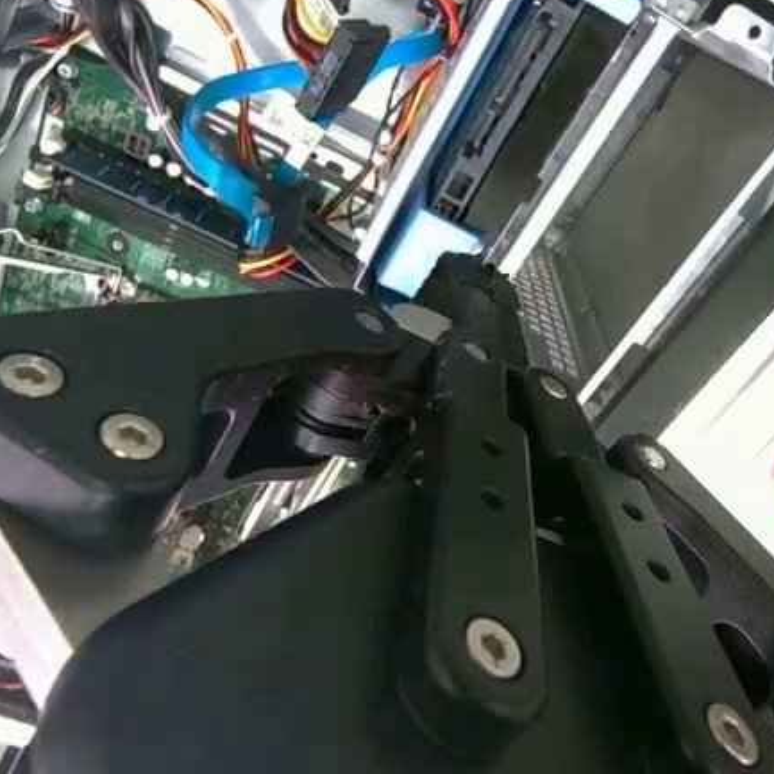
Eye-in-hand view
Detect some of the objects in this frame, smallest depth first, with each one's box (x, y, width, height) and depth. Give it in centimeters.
black cable connector: [297, 20, 94, 102], 15.0 cm
blue drive bracket: [182, 32, 261, 218], 17.2 cm
green circuit board: [57, 52, 104, 107], 32.3 cm
green circuit board: [184, 486, 79, 81], 44.0 cm

